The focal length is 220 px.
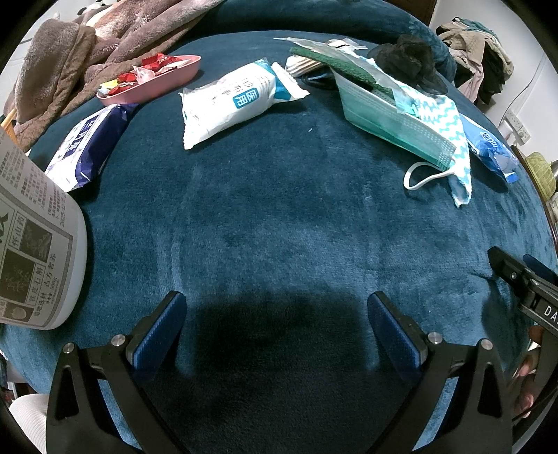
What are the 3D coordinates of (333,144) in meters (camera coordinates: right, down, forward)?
(0.094, -0.149, 0.332)

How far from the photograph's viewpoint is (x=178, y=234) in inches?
9.46

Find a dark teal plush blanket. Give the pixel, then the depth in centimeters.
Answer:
(279, 217), 25.8 centimeters

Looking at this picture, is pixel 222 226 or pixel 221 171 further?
pixel 221 171

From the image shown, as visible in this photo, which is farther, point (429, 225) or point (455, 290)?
point (429, 225)

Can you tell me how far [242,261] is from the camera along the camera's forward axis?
0.229m

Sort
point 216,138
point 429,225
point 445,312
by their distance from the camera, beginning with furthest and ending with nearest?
point 216,138
point 429,225
point 445,312

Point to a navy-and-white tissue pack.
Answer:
[87, 147]

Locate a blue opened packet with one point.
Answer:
[492,149]

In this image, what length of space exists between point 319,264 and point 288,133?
22.9cm

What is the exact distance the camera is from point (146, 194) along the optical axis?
27.0 cm

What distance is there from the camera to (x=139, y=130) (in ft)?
1.155

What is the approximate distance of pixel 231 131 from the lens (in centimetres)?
33.2

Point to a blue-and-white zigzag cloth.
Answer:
[450, 129]

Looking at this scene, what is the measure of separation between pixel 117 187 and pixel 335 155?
36.2 centimetres

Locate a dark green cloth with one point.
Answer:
[334,60]

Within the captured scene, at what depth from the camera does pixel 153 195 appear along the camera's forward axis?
10.64 inches

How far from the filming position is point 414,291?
0.218 meters

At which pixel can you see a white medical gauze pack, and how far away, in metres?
(230, 104), 0.306 metres

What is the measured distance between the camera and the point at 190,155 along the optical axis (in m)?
0.307

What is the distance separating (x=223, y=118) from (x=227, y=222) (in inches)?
7.41

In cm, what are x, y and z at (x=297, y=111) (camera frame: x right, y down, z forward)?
(3.7, -23.6, 37.2)

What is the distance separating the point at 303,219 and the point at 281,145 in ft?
0.455
